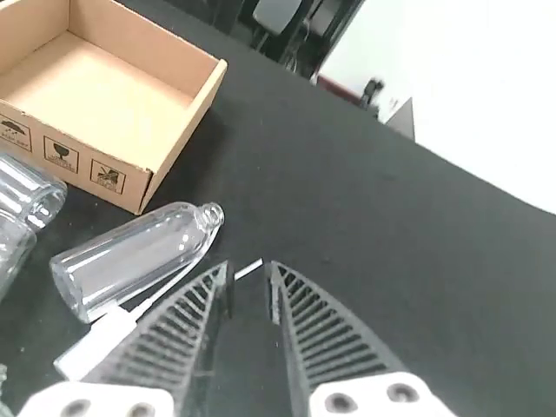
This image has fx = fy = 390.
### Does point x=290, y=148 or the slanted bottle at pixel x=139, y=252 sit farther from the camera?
point x=290, y=148

